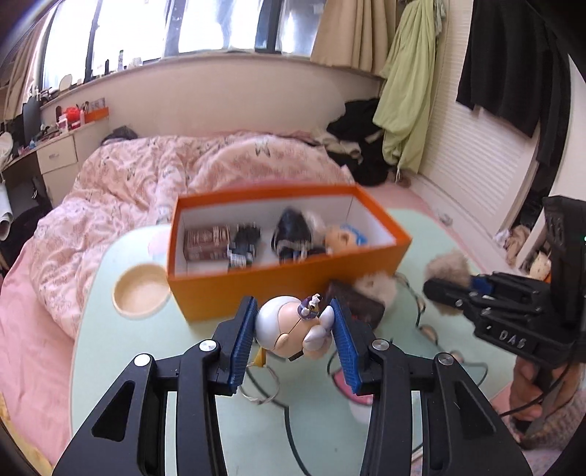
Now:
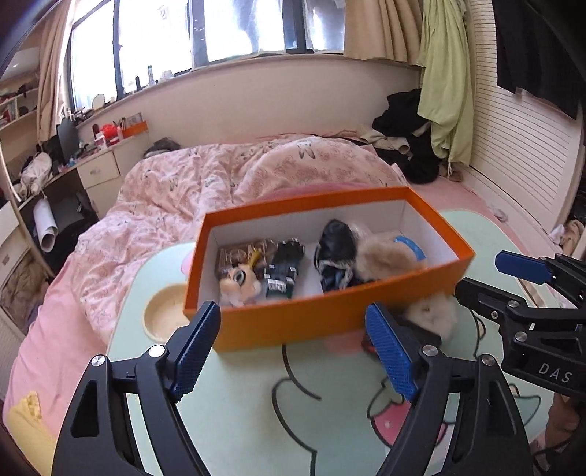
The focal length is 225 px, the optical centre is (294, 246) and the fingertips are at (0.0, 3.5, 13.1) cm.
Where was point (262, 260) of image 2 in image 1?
[226, 241]
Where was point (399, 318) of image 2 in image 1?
[346, 289]
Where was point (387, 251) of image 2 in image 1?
[334, 235]
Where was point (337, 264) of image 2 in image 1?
[293, 243]
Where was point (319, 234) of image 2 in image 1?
[277, 221]
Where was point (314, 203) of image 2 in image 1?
[271, 195]
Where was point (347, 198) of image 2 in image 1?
[301, 192]
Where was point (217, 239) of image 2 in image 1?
[185, 222]
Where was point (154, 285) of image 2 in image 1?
[121, 266]
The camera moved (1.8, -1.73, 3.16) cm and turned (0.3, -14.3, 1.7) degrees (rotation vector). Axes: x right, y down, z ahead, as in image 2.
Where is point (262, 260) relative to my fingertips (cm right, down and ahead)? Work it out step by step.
Match in image 1: (226, 241)
Lens distortion: too large to triangulate
Estimated depth: about 23.0 cm
Right of the camera = (x - centre x) * depth / focal length = (262 - 294) * 23.0 / 225 = -3.3 cm
Down from the camera = (y - centre y) * depth / focal length = (260 - 246) * 23.0 / 225 = 1.4 cm
Offset = (right, down, depth) - fingertips = (-3.3, 1.4, 23.0) - (0.0, 3.5, 13.1) = (-3.3, -2.1, 9.9) cm
Would closing now pinch that exact spot? no
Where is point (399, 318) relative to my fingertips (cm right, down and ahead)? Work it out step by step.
Match in image 1: (346, 289)
Lens distortion: too large to triangulate
Estimated depth: about 16.3 cm
Right of the camera: about 8.6 cm
Down from the camera: about 5.9 cm
Offset = (right, down, depth) - fingertips = (8.6, 5.9, 16.3) - (0.0, 3.5, 13.1) = (8.6, 2.4, 3.2) cm
Would closing now pinch that exact spot? no
